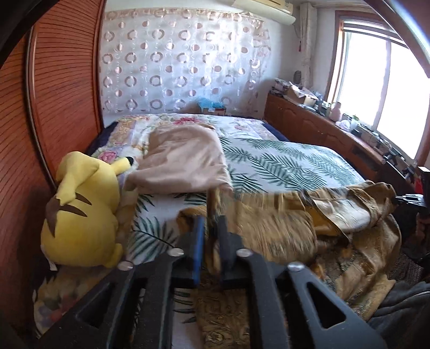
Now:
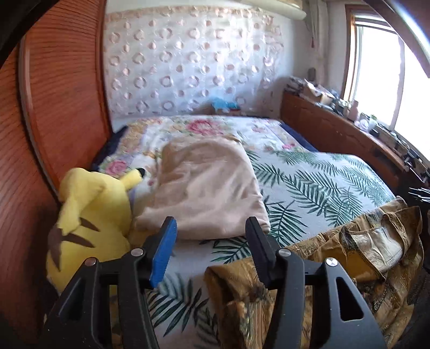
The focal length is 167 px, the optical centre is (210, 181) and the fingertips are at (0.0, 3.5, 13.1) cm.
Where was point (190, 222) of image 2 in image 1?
[167, 179]
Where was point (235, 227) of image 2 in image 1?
[202, 185]
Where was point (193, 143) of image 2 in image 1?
[174, 128]
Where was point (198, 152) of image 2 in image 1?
[178, 134]
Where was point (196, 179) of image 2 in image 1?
[174, 151]
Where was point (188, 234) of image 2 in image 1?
[164, 188]
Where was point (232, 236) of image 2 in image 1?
[199, 191]
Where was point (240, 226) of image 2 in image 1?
[206, 184]
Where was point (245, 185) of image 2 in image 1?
[213, 157]
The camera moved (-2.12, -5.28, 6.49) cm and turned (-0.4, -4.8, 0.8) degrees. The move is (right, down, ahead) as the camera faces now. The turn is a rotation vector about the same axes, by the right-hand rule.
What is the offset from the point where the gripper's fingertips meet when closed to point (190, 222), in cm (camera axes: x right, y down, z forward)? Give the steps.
In image 1: (167, 179)
Lens distortion: small
Corrected for the turn = (167, 179) rotated by (0.4, 4.8, -0.8) degrees = (182, 178)
Disparity in y = 178 - 222 = -44 px
Pixels from centre = 178 - 181 = -3 px
Depth = (focal length × move down - pixels from centre × move ahead) / disparity = (167 × (-5.28) - (-3) × 6.49) / (-44) = (-881.76 - (-19.47)) / (-44) = -862.29 / (-44) = 19.6 cm
Right of the camera ≈ -2.4 cm
Down from the camera ≈ 5.0 cm
From the fingertips = (right, down, depth) - fingertips = (-2.4, 5.0, 19.6) - (0.0, 3.5, 13.1) = (-2.4, 1.5, 6.5) cm
Between the fingers? no
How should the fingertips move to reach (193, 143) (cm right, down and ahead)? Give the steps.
In image 1: (174, 128)
Lens distortion: too large to triangulate
Depth by eye ≈ 30.8 cm
Right of the camera ≈ -3.3 cm
Down from the camera ≈ -7.2 cm
From the fingertips = (right, down, depth) - fingertips = (-3.3, -7.2, 30.8) - (0.0, 3.5, 13.1) = (-3.3, -10.7, 17.7) cm
Between the fingers? no
